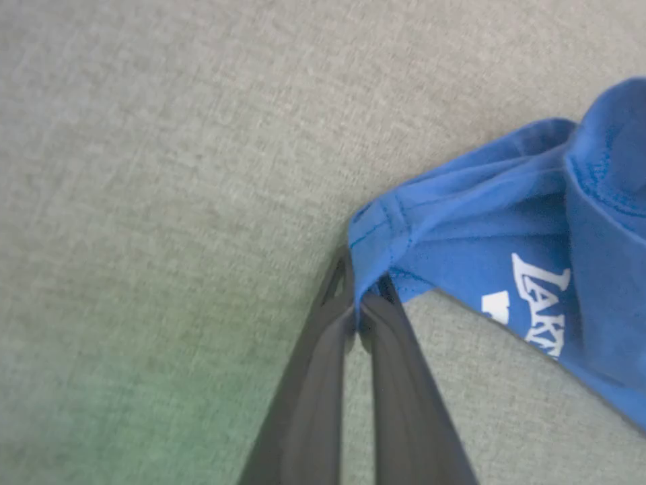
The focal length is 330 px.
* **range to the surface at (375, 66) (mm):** 107
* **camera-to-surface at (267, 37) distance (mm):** 100
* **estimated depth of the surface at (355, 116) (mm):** 104
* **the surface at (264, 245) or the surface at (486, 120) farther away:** surface at (486, 120)
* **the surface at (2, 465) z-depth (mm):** 83
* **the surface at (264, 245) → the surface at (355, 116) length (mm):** 50
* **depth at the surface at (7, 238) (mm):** 83
